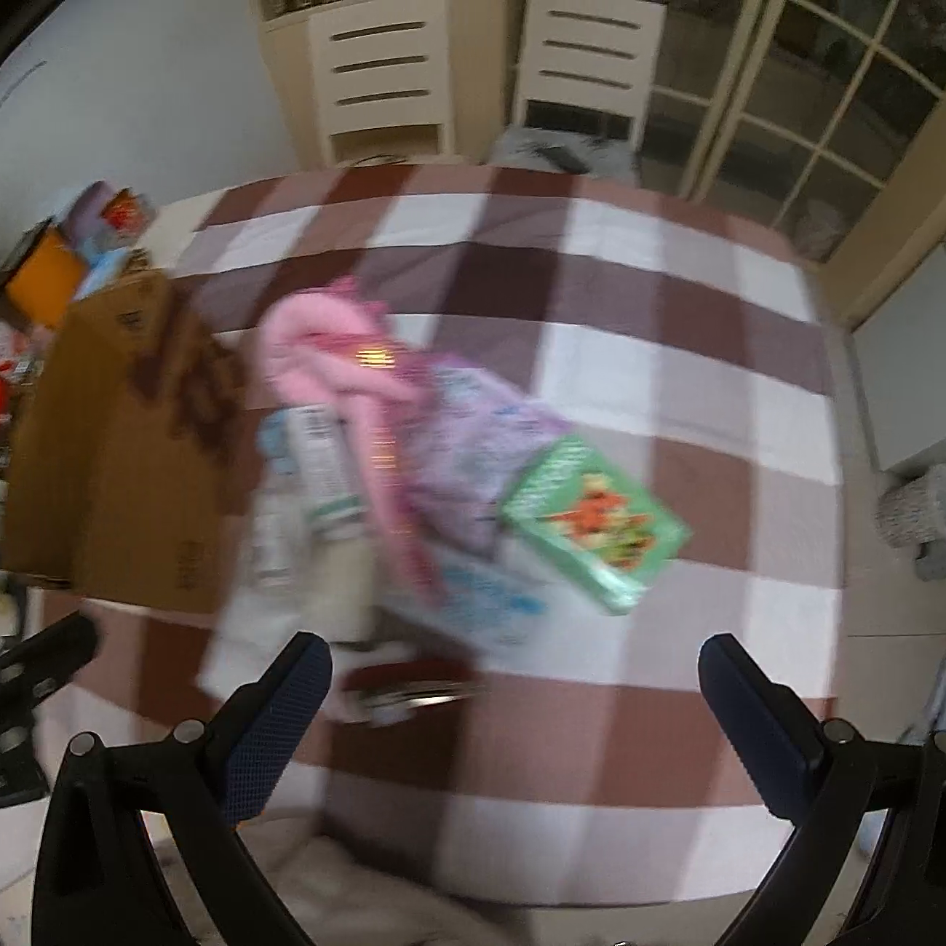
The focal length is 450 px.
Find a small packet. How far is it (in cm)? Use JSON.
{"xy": [576, 507], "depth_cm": 29.6}
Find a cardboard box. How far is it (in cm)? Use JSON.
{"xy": [143, 435], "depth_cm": 20.7}
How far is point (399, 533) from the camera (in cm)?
28.8
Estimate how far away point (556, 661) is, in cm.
31.1
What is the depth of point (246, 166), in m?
0.765
